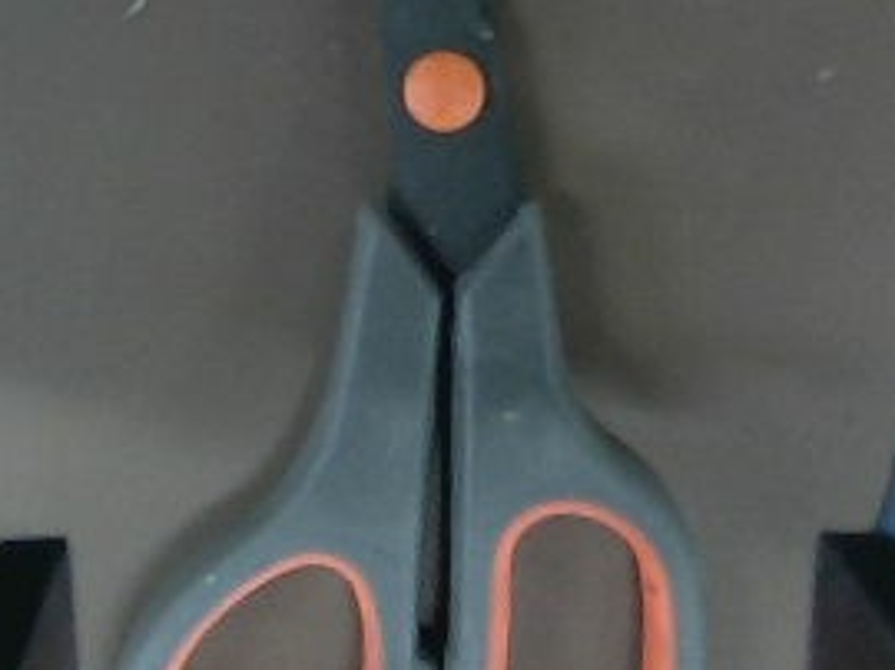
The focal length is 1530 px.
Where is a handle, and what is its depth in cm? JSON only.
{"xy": [532, 462], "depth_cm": 19.8}
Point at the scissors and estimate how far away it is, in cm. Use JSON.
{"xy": [452, 402], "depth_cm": 20.4}
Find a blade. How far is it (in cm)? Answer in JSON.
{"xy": [459, 190], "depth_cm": 19.7}
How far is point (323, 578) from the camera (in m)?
0.214
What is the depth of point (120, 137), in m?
0.205
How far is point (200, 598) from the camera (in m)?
0.206
